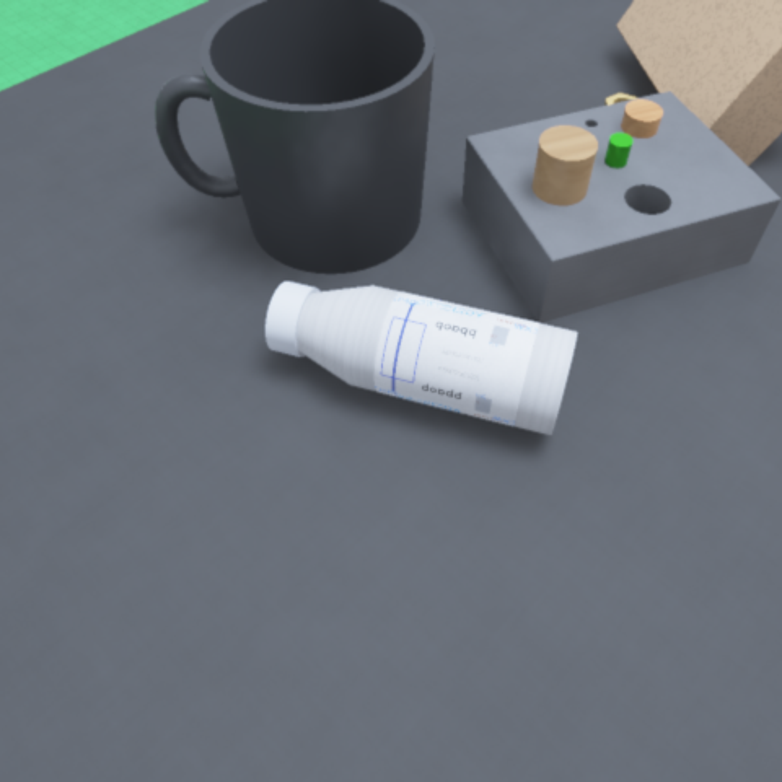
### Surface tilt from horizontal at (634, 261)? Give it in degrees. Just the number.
90

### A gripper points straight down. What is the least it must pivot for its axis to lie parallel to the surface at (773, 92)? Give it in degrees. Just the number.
0

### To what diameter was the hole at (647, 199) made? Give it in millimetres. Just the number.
21

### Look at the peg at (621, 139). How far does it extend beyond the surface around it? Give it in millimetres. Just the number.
12

